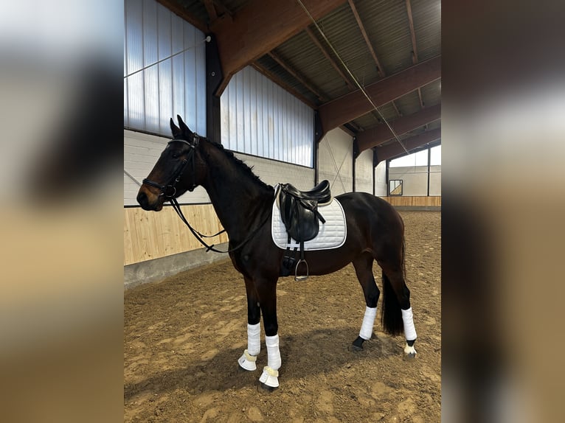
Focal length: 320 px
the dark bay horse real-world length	2.43 m
